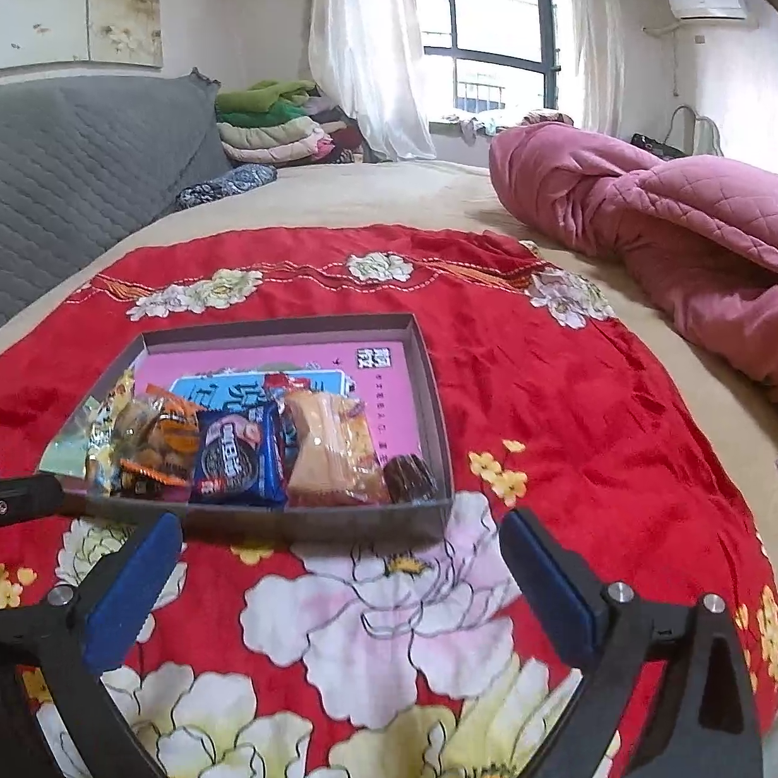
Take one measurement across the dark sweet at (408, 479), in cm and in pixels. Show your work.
Real span ≈ 2.8 cm
Endpoints: (386, 487), (431, 472)
Span in pixels = sqrt((431 - 386)^2 + (487 - 472)^2) = 47 px
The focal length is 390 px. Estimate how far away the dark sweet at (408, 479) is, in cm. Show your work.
Depth = focal length * real span / span in pixels = 390 * 2.8 / 47 = 23.2 cm
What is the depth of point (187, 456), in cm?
24.5
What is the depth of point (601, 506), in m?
0.214
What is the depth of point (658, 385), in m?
0.289
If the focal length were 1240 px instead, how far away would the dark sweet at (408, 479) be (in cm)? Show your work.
Depth = focal length * real span / span in pixels = 1240 * 2.8 / 47 = 73.9 cm
